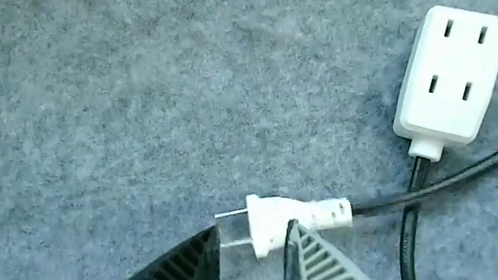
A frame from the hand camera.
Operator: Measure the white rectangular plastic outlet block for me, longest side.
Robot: Approximately 5.7 centimeters
